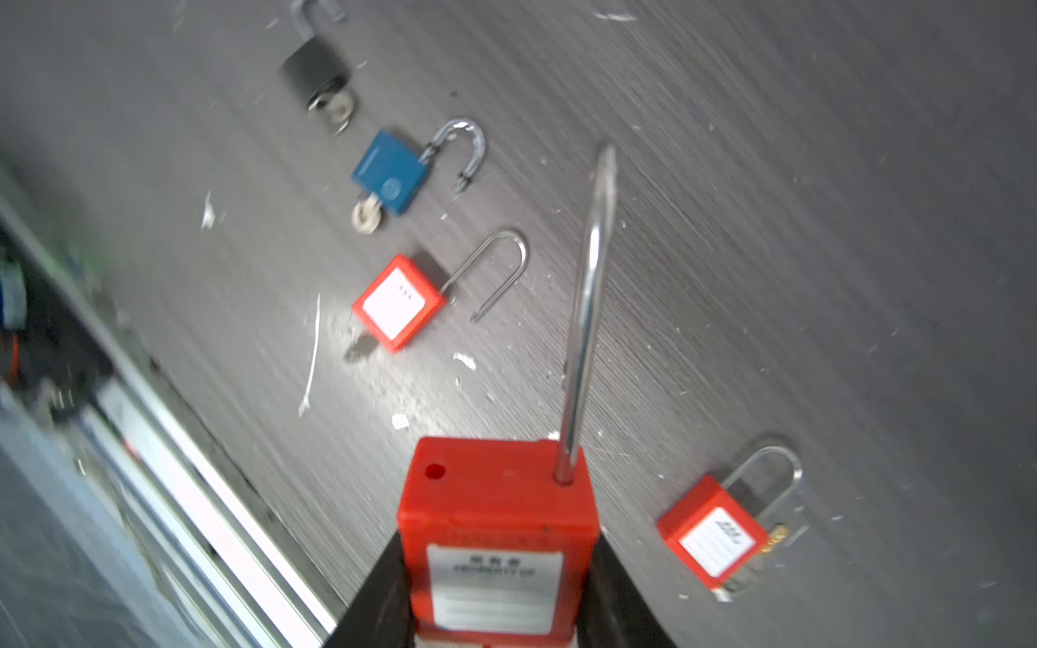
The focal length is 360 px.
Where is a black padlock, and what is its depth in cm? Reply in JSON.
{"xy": [315, 71], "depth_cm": 22.6}
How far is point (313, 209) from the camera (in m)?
0.245
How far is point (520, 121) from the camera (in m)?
0.226
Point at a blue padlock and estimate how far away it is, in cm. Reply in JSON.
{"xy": [390, 171], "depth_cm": 22.3}
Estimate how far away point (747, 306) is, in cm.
21.7
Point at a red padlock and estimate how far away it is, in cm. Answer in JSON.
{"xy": [714, 536], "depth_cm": 20.8}
